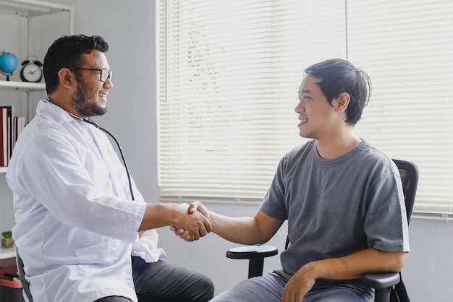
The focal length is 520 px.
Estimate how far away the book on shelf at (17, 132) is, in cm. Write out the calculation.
Endpoints: (14, 116), (13, 147)
Physical size ≈ 17.8 cm
Size in pixels = √((14 − 13)² + (147 − 116)²) = 31 px
Distance from the camera = focal length × physical size ÷ size in pixels = 520 × 17.8 ÷ 31 = 298.6 cm
